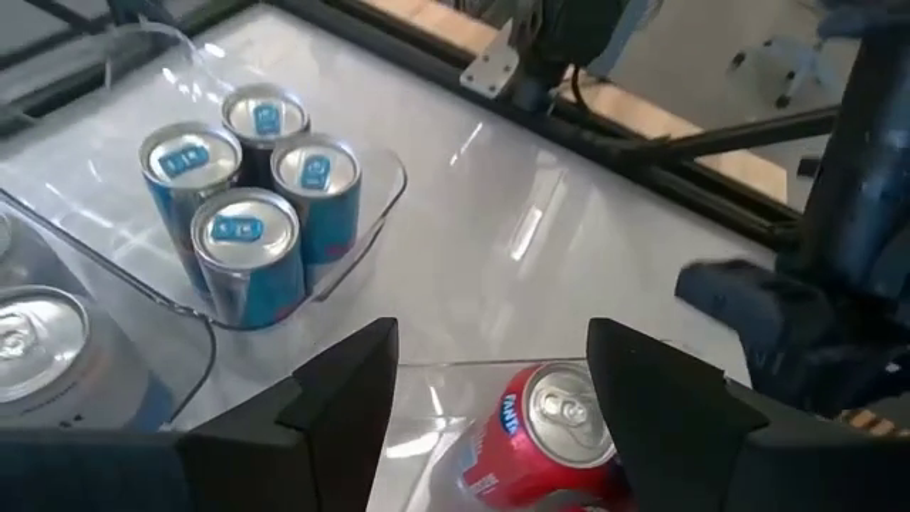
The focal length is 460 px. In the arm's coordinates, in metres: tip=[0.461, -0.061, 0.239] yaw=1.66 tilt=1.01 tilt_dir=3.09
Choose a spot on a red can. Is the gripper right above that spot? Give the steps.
Red can: pixel (542, 452)
Going straight down, the gripper lands at: (391, 508)
Gap right in the image ≈ 0.054 m
Gap up in the image ≈ 0.004 m
Image right, in the arm's axes = (cos(yaw), sin(yaw)) = (cos(1.66), sin(1.66)) = (-0.089, 0.996)
Image up, in the arm's axes = (-sin(yaw), cos(yaw)) = (-0.996, -0.089)
Move = gap right · image right + gap up · image up = 0.054 · (-0.089, 0.996) + 0.004 · (-0.996, -0.089) = (-0.009, 0.053) m
Goal = tip + move = (0.461, -0.061) + (-0.009, 0.053) = (0.452, -0.008) m
Distance to move = √((-0.009)² + 0.053²) = 0.054 m
Lined up (within 0.02 m)? 0.054 ≥ 0.02, so no
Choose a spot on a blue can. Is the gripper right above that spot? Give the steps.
Blue can: pixel (317, 175)
Going straight down, the gripper lands at: (391, 508)
Gap right in the image ≈ -0.067 m
Gap up in the image ≈ 0.128 m
Image right, in the arm's axes = (cos(yaw), sin(yaw)) = (cos(1.66), sin(1.66)) = (-0.089, 0.996)
Image up, in the arm's axes = (-sin(yaw), cos(yaw)) = (-0.996, -0.089)
Move = gap right · image right + gap up · image up = -0.067 · (-0.089, 0.996) + 0.128 · (-0.996, -0.089) = (-0.122, -0.078) m
Goal = tip + move = (0.461, -0.061) + (-0.122, -0.078) = (0.339, -0.139) m
Distance to move = √((-0.122)² + (-0.078)²) = 0.145 m
Lined up (within 0.02 m)? 0.145 ≥ 0.02, so no
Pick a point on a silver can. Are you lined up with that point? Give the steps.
Silver can: pixel (263, 114)
Going straight down, the gripper lands at: (391, 508)
Gap right in the image ≈ -0.103 m
Gap up in the image ≈ 0.163 m
Image right, in the arm's axes = (cos(yaw), sin(yaw)) = (cos(1.66), sin(1.66)) = (-0.089, 0.996)
Image up, in the arm's axes = (-sin(yaw), cos(yaw)) = (-0.996, -0.089)
Move = gap right · image right + gap up · image up = -0.103 · (-0.089, 0.996) + 0.163 · (-0.996, -0.089) = (-0.153, -0.117) m
Goal = tip + move = (0.461, -0.061) + (-0.153, -0.117) = (0.308, -0.178) m
Distance to move = √((-0.153)² + (-0.117)²) = 0.193 m
Lined up (within 0.02 m)? 0.193 ≥ 0.02, so no
